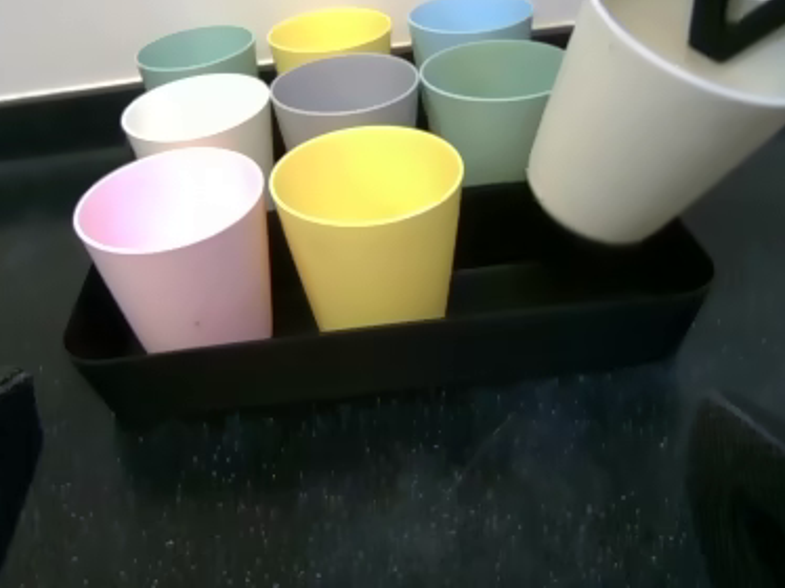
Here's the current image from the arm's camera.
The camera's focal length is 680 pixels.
Is the yellow cup near x=366, y=181 sitting left or right of the black tray near x=571, y=305 in the photo? Answer: Left.
vertically in the picture, does the black tray near x=571, y=305 go down or up to reach the white cup near x=660, y=116? Answer: Up.
In terms of the image's left and right, which way does the yellow cup near x=366, y=181 go to reach the mint cup near x=488, y=80? Answer: Right.
Which direction on screen, down or up, brings the black tray near x=571, y=305 to the mint cup near x=488, y=80? Answer: Up.
Is the pink cup near x=168, y=217 narrow enough to fit between fingers with a 6 inches opening? Reply YES or NO. Answer: YES.
